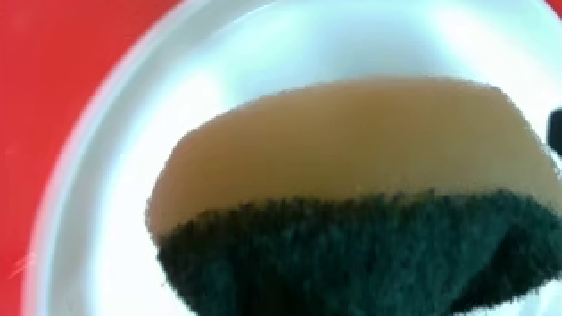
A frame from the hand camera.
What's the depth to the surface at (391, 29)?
about 17.4 cm
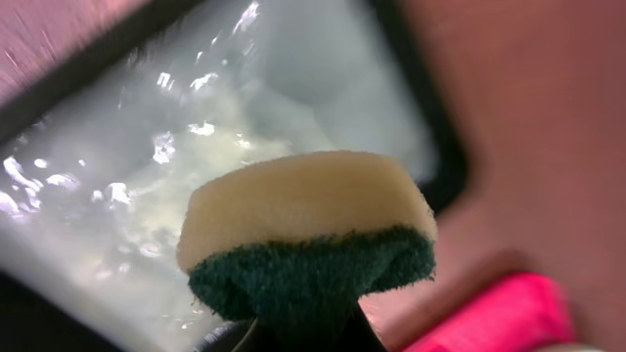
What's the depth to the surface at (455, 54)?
about 22.2 cm
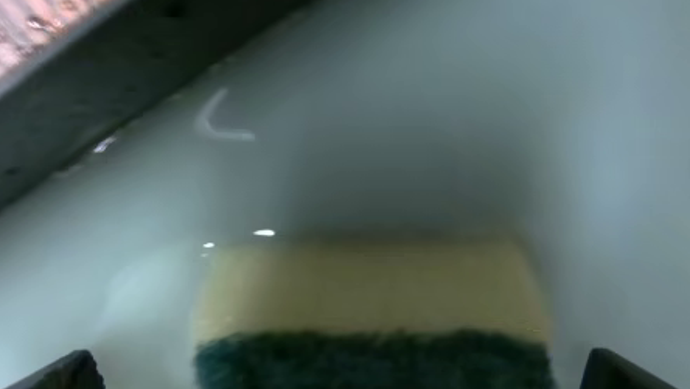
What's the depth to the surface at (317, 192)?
about 9.3 cm
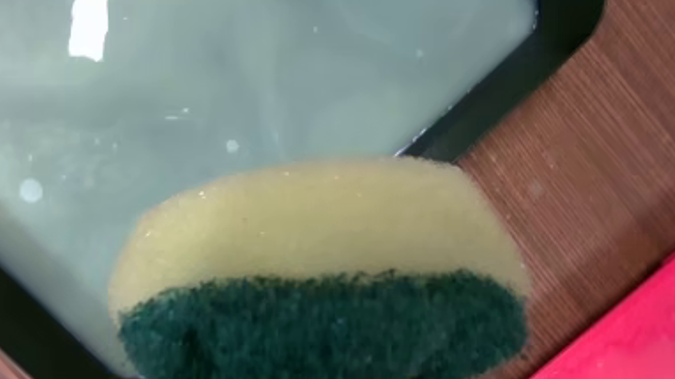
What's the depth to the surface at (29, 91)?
about 22.6 cm
